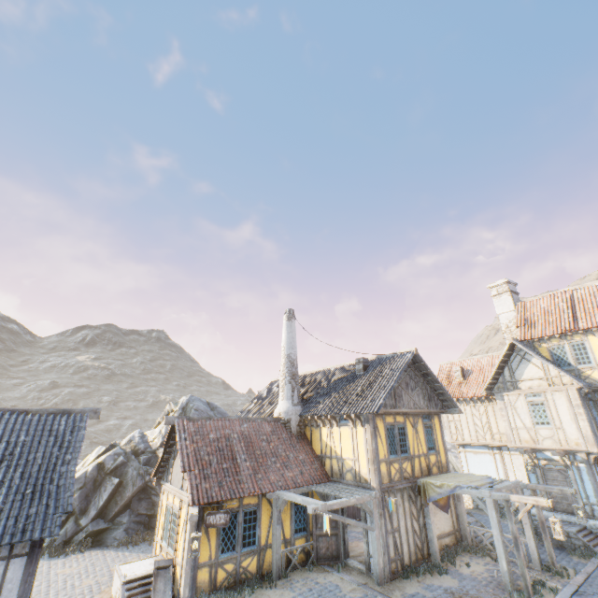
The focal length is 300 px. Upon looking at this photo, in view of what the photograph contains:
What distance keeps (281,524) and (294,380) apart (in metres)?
6.64

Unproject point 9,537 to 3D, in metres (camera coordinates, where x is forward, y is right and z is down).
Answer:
(7.25, -7.01, 5.79)

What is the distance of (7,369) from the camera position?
224 feet

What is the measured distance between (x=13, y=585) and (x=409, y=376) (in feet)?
50.8

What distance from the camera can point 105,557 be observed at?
13.6 meters

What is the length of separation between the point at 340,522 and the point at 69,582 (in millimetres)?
10799

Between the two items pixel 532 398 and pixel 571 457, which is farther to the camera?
pixel 532 398

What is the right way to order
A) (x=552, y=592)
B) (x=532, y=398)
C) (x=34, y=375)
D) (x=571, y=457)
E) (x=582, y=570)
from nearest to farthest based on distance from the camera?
(x=552, y=592) < (x=582, y=570) < (x=571, y=457) < (x=532, y=398) < (x=34, y=375)

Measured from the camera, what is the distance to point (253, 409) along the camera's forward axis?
21281mm

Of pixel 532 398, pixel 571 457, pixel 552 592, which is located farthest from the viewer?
pixel 532 398

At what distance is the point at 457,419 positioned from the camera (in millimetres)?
21625

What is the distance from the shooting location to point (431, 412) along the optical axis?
1588 centimetres

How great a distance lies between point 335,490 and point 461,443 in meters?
13.4

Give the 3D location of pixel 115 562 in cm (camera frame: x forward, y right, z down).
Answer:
(1303, -800, 1150)

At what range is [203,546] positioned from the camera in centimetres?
1056

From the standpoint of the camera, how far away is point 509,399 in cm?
1805

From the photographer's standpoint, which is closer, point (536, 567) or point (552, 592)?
point (552, 592)

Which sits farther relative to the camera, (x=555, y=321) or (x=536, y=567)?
(x=555, y=321)

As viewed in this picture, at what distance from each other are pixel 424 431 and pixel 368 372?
12.8ft

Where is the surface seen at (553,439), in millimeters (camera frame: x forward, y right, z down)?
(15977, 13605, 7514)

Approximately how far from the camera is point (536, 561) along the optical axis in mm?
11898

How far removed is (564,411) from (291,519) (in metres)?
15.1

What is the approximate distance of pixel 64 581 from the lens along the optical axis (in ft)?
37.9
